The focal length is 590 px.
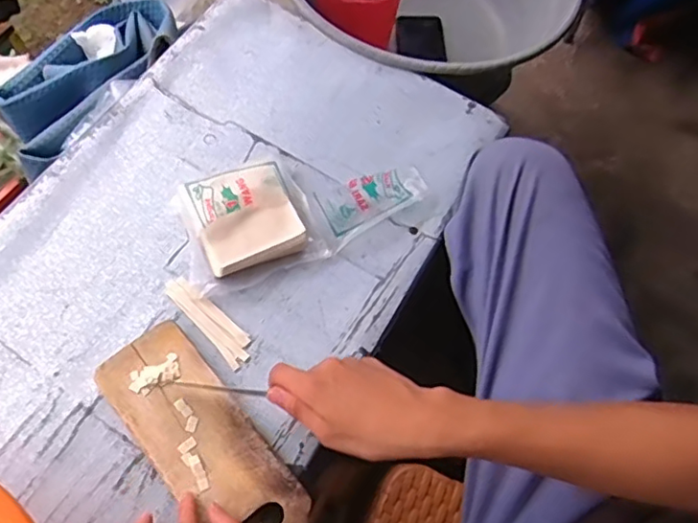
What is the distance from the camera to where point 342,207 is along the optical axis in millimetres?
635

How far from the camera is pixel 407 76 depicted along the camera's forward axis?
73.1 centimetres

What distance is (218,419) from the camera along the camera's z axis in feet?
1.71

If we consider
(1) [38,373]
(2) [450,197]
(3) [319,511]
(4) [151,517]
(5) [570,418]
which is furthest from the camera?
(3) [319,511]

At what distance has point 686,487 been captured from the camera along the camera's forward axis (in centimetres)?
42.2

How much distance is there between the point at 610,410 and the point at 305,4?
0.58 metres

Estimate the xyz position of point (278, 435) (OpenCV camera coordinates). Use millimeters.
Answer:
(-66, 162, 537)

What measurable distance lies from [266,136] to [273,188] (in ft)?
0.31

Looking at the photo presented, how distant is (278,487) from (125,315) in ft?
0.73

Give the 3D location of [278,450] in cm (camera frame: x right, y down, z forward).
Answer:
(-6.6, 17.4, 53.2)

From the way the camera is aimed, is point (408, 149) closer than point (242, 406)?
No

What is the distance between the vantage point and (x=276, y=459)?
1.697 feet

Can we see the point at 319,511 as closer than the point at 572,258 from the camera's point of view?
No

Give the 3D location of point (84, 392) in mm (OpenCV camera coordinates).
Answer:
(-246, 122, 523)

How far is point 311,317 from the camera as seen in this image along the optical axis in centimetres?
59.2

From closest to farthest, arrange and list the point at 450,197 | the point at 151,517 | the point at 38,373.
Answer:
the point at 151,517 < the point at 38,373 < the point at 450,197

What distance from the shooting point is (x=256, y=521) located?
50.9cm

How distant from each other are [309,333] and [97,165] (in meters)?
0.29

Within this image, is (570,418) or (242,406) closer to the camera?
(570,418)

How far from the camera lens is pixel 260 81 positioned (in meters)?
0.70

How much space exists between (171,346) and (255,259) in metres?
0.12

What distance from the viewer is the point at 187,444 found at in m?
0.51

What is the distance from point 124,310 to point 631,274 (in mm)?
1531
